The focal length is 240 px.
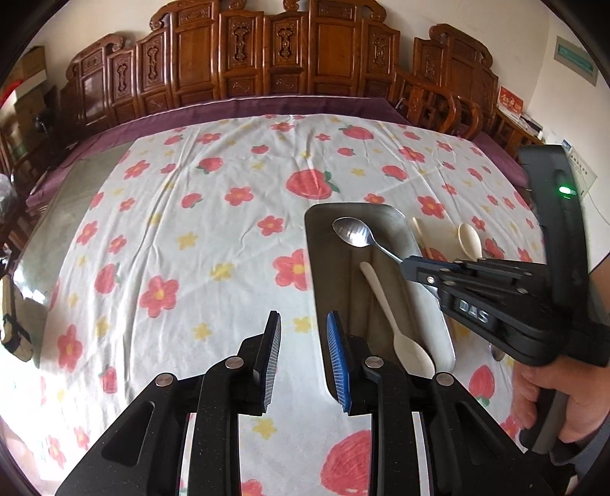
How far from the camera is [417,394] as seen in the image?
0.07 m

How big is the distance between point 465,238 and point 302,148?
1.110 ft

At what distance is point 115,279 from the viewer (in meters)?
0.25

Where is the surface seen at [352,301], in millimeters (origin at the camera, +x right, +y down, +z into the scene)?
(53, 46, 252)

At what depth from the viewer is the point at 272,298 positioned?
0.822ft

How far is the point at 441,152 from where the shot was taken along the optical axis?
19.41 inches

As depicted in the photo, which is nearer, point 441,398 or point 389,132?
point 441,398

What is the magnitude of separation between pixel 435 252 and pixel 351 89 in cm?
109.5

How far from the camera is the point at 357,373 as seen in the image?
0.08 metres

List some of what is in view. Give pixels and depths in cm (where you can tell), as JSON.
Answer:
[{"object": "tray", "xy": [315, 275]}, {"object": "white plastic spoon", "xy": [412, 355], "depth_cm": 20.7}]

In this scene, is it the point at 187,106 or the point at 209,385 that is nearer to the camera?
the point at 209,385

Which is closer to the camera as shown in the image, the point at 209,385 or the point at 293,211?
the point at 209,385

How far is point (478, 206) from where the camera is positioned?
379mm

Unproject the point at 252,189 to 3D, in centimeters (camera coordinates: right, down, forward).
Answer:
(-8.1, -10.9, 34.8)

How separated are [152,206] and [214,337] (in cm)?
25.3

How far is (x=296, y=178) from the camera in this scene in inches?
14.51

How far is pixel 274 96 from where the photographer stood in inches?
35.93

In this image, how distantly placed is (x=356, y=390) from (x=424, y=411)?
2.7cm
